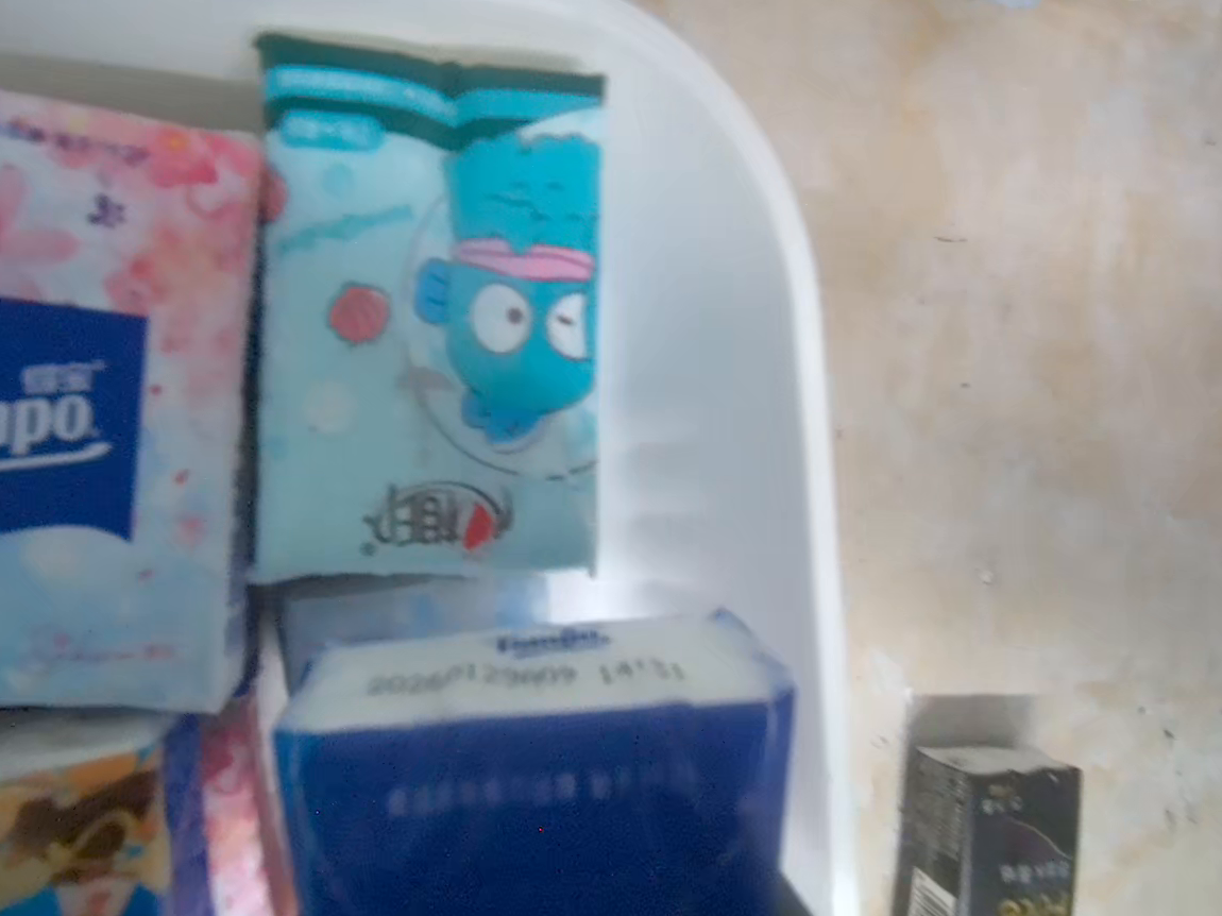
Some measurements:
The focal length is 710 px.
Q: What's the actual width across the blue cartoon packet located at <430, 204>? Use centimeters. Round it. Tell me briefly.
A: The blue cartoon packet located at <430, 204>: about 5 cm.
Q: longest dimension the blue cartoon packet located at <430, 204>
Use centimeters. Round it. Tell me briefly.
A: Looks like 7 cm.
